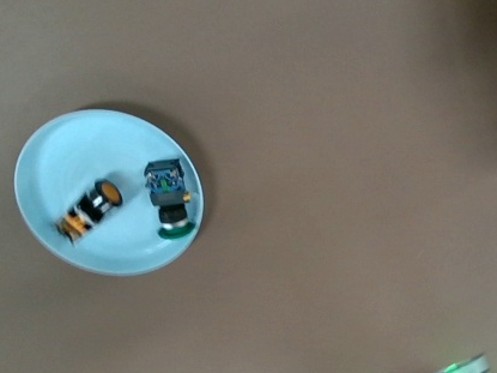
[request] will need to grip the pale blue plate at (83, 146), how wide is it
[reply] 18.7 centimetres
